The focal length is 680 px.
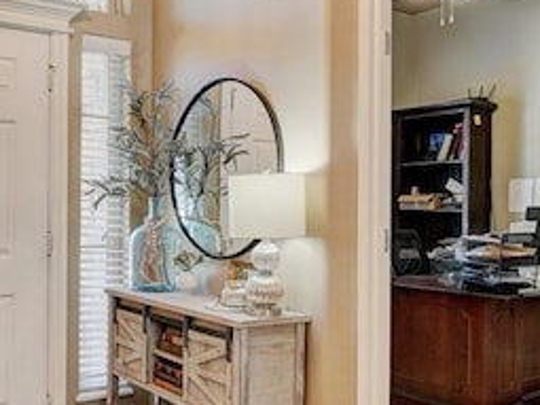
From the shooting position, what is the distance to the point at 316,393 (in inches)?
109

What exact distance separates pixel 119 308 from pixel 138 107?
105cm

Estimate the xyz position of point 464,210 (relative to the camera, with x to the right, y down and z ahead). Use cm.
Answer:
(156, 6, 611)

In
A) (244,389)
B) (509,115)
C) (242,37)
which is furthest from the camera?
(509,115)

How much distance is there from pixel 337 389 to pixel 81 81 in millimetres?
1924

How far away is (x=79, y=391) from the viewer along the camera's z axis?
11.3 ft

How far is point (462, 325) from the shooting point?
432 centimetres

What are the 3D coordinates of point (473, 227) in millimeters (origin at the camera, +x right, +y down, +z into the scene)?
(1630, 196, 6137)

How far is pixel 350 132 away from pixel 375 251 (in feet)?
1.51

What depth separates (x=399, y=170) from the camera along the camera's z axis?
674cm

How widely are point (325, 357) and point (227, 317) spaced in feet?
1.35

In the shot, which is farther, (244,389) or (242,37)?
(242,37)

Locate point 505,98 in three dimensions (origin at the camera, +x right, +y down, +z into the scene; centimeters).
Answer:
(193, -90, 624)

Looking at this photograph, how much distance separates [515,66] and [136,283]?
4202 mm

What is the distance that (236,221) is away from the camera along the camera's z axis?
2.73m

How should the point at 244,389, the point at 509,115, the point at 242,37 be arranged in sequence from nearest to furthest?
the point at 244,389 < the point at 242,37 < the point at 509,115

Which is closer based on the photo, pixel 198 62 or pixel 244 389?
pixel 244 389

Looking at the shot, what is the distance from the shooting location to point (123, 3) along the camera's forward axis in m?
3.57

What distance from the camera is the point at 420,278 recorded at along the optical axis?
4.76 metres

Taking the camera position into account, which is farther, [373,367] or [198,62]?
[198,62]

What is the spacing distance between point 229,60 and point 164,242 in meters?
0.94

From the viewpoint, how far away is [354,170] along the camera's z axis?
2701 mm

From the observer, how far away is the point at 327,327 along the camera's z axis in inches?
108
